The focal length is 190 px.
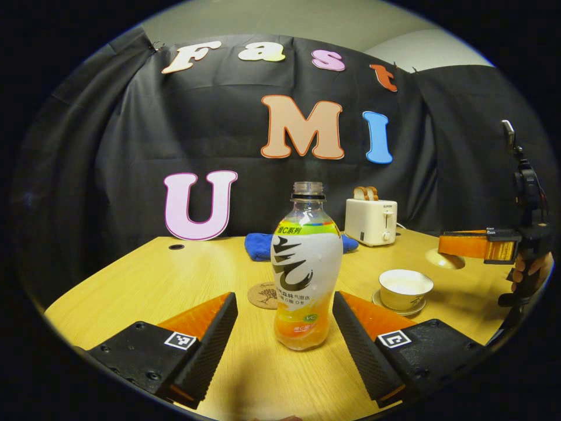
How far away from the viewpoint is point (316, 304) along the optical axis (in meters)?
0.134

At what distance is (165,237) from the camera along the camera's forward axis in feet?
2.034

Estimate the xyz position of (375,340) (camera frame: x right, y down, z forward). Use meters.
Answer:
(0.048, 0.075, 0.063)

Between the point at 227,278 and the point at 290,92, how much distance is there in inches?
31.67

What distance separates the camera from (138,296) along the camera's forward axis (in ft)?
0.709

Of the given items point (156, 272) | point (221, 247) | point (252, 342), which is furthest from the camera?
point (221, 247)

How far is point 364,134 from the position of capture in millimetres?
738

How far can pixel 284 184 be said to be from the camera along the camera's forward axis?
697mm

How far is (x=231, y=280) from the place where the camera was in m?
0.332

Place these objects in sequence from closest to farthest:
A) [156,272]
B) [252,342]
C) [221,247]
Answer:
[252,342] < [156,272] < [221,247]

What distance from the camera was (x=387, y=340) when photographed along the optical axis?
5.7 cm

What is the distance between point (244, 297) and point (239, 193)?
0.469 metres

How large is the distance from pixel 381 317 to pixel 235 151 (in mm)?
683

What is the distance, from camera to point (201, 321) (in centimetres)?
8.8

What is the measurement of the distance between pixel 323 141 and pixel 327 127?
80 millimetres

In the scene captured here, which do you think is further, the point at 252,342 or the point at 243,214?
the point at 243,214

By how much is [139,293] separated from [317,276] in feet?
1.029

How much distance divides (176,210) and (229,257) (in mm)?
322

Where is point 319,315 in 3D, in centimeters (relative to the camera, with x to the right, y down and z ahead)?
(3.5, 10.6, 14.0)

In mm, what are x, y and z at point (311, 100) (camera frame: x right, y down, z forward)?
(133, -543, 673)

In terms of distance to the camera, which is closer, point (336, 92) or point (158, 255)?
point (158, 255)

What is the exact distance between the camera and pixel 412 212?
82.4 centimetres

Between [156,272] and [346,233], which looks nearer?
[156,272]
